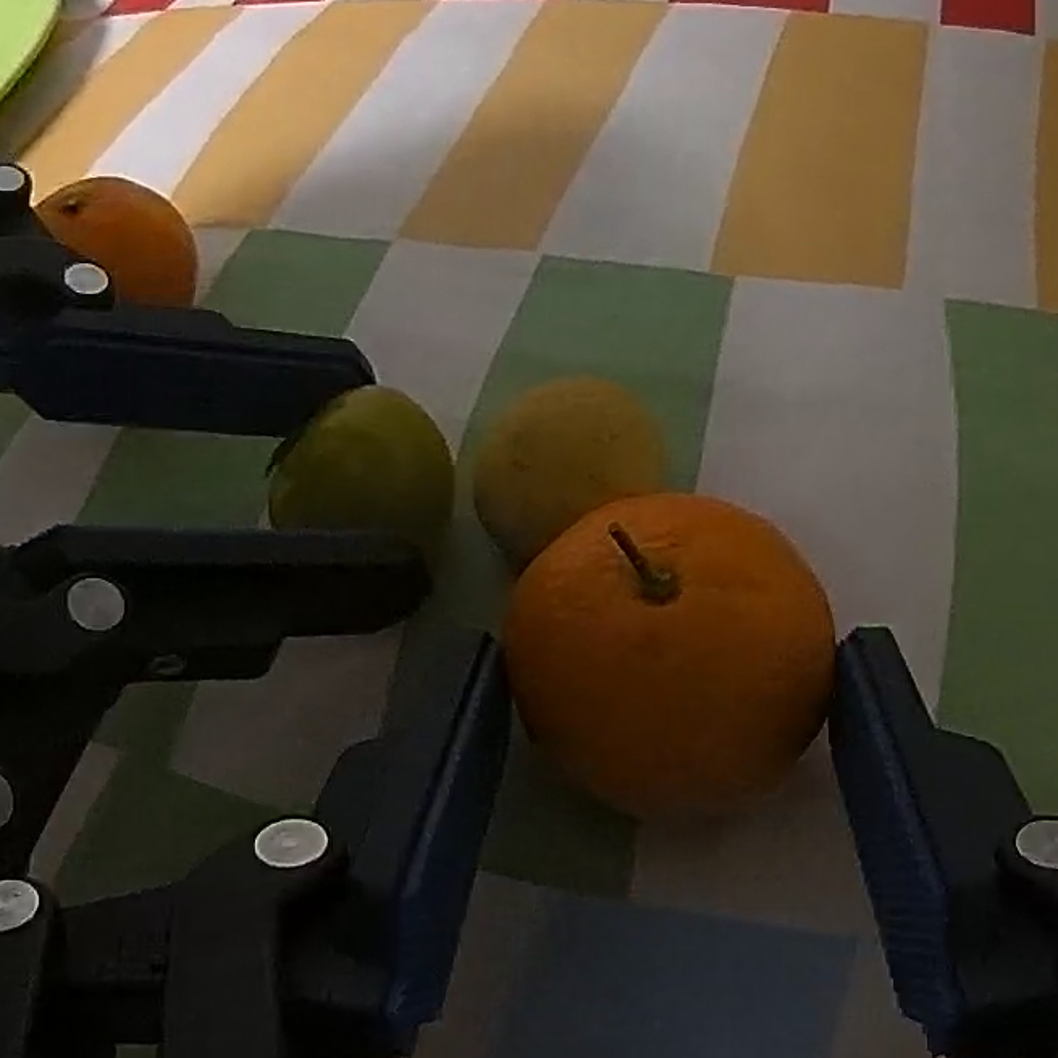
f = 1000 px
If the lime green plate @ column 4, row 8 were picked up and set down at the large orange @ column 667, row 643, which way would it have moved across the image: left or right?
right
Vertically in the image, from the small orange @ column 130, row 228 to the lime green plate @ column 4, row 8: up or down?
up
State whether the small orange @ column 130, row 228 lies to the right or left of the large orange @ column 667, row 643 as seen in the image.
left
Would you say the large orange @ column 667, row 643 is wider than 91 mm? Write 1 for yes and 0 for no.
0
